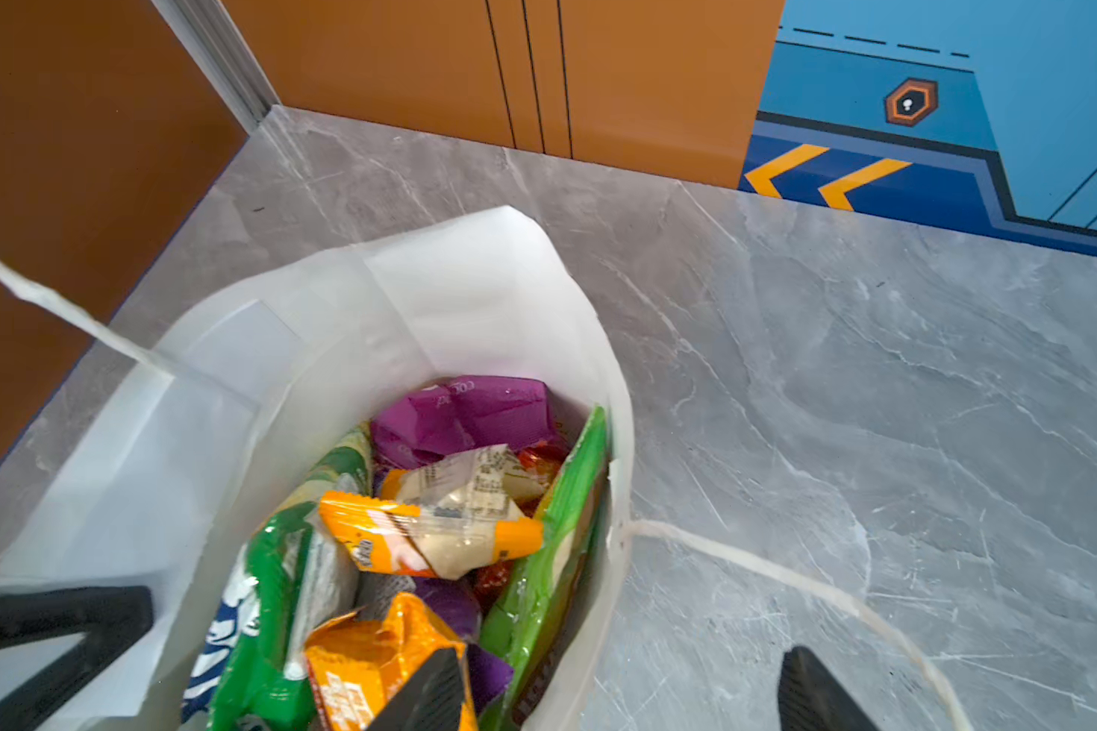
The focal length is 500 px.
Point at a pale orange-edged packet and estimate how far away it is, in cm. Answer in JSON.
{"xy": [398, 538], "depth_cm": 17.4}
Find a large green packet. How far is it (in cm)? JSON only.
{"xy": [523, 632], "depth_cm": 18.6}
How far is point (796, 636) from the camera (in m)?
0.376
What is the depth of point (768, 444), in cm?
44.1
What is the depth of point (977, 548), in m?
0.404
